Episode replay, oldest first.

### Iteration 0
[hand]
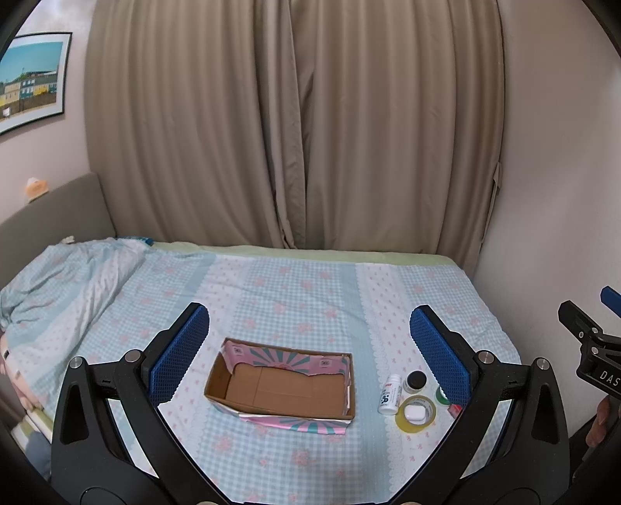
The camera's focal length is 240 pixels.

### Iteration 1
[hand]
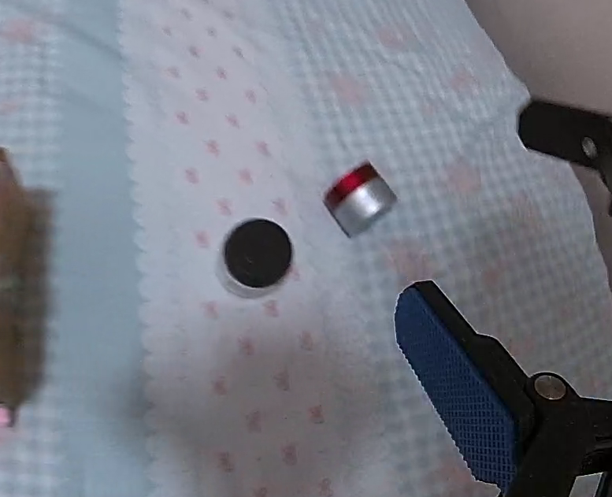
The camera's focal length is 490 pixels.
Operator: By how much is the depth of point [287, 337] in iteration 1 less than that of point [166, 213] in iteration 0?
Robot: 71.0cm

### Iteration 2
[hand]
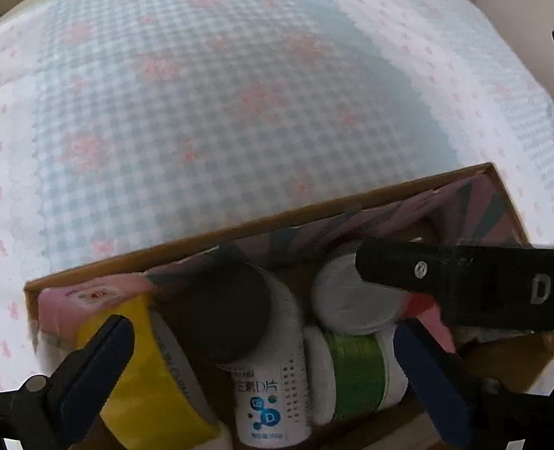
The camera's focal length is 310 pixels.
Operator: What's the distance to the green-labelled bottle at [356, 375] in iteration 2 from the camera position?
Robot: 16.6cm
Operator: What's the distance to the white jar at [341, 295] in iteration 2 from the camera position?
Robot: 18.3cm
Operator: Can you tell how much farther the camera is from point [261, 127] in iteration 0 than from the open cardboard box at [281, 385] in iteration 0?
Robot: 32.6cm
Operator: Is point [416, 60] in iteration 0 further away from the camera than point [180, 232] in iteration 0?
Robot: no
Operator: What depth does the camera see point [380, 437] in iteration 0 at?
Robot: 41.1cm
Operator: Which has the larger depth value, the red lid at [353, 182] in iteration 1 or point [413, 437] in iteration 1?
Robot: the red lid at [353, 182] in iteration 1
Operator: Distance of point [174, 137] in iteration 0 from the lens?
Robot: 88.7cm
